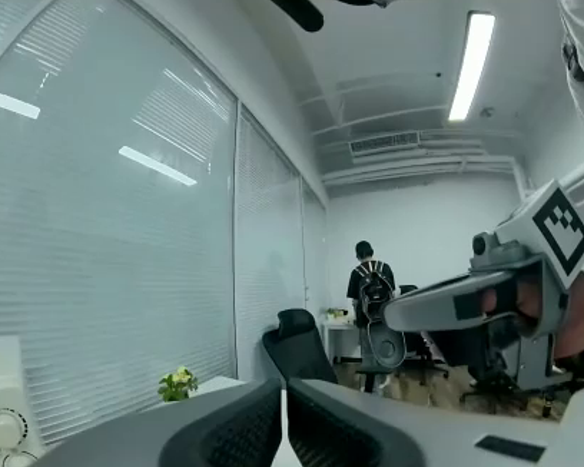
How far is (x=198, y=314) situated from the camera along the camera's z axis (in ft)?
2.434

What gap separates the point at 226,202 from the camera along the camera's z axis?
1055 millimetres

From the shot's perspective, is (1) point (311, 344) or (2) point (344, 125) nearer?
(1) point (311, 344)

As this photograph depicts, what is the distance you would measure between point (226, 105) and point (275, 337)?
1402 mm

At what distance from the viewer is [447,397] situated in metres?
1.505

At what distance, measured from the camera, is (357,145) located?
2582 millimetres

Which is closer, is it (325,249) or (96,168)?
(96,168)

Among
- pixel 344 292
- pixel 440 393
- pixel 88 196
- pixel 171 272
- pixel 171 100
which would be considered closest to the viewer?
pixel 88 196

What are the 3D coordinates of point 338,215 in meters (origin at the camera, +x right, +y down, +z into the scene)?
(0.675, -0.269, 3.145)

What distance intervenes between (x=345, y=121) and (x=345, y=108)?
21.1 centimetres

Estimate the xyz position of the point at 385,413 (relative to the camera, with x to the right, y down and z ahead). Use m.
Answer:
(0.034, 0.060, 0.055)

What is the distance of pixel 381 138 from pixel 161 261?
8.758 feet

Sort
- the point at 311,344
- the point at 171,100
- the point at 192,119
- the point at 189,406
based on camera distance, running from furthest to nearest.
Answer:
1. the point at 311,344
2. the point at 192,119
3. the point at 171,100
4. the point at 189,406

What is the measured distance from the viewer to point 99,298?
42.7 cm

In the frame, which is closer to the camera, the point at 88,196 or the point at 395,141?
the point at 88,196

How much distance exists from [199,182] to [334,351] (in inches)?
106.12

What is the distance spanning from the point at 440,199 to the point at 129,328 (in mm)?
3468

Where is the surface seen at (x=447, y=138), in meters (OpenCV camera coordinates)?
(1.998, -1.309, 2.459)

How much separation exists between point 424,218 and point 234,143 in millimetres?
2647

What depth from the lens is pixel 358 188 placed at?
124.43 inches

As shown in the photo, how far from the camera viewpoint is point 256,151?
1470 millimetres

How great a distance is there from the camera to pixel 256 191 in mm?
1368

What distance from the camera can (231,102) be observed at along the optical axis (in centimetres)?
123.7
